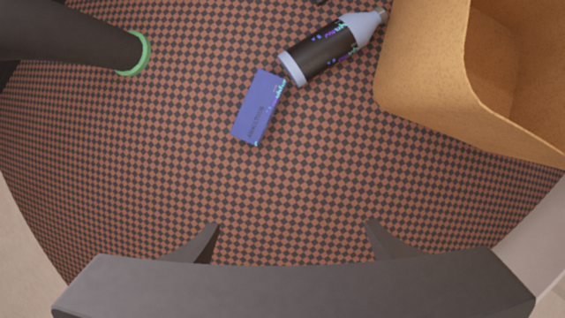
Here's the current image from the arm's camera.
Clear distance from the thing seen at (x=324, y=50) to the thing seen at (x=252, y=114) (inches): 0.4
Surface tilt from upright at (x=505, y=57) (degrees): 90
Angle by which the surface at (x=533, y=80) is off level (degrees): 90
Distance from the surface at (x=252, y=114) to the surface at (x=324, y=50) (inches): 5.9
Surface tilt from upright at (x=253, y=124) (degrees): 90
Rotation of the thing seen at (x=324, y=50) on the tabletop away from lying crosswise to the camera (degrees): 34
